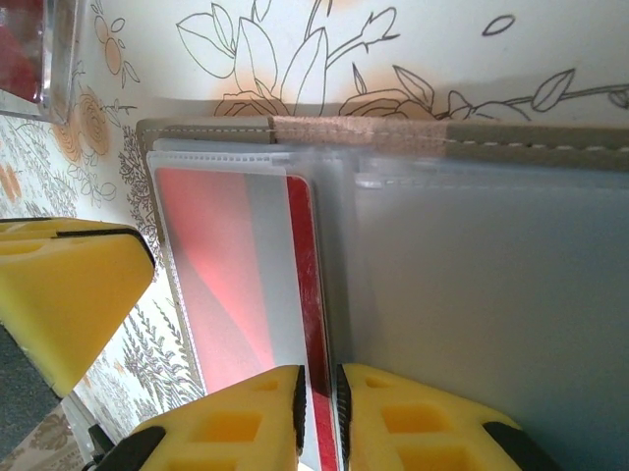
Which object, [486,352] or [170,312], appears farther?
[170,312]

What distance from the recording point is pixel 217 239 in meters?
0.103

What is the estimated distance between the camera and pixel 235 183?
90 millimetres

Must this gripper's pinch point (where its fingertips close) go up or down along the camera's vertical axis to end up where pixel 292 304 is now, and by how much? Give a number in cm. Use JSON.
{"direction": "up", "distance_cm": 1.9}

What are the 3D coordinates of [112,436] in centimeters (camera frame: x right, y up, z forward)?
(-21.1, -20.7, 39.0)

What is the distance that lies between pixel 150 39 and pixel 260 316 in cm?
8.9

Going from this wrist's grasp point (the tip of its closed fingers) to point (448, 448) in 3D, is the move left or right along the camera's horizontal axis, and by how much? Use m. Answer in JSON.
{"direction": "right", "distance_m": 0.019}

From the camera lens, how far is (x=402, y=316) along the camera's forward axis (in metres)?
0.072

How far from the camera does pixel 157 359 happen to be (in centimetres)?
20.9

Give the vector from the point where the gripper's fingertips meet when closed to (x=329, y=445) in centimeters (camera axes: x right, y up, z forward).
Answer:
(0.2, -1.8, 0.4)

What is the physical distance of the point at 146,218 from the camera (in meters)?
0.159

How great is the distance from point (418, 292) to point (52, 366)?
0.279ft

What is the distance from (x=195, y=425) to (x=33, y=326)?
49mm

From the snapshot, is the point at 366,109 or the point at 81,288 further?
the point at 81,288

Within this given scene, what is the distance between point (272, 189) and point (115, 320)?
0.060 metres

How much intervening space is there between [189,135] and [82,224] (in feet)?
0.150

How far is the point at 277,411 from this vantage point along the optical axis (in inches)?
2.67

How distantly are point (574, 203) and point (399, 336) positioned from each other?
3.9 centimetres

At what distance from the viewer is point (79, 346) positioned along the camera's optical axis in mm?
94

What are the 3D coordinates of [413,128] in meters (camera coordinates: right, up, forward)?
(0.016, 0.018, 0.065)

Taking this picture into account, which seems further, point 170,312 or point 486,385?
point 170,312

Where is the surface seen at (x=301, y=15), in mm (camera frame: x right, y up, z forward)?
(-3, 44, 77)

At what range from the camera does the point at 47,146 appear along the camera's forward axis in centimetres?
22.1

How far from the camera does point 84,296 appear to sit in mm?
96

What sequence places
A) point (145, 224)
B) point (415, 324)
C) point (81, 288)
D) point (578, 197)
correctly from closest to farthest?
1. point (578, 197)
2. point (415, 324)
3. point (81, 288)
4. point (145, 224)

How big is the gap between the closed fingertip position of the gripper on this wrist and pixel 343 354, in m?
0.012

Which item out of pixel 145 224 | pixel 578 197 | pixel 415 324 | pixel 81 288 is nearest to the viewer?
pixel 578 197
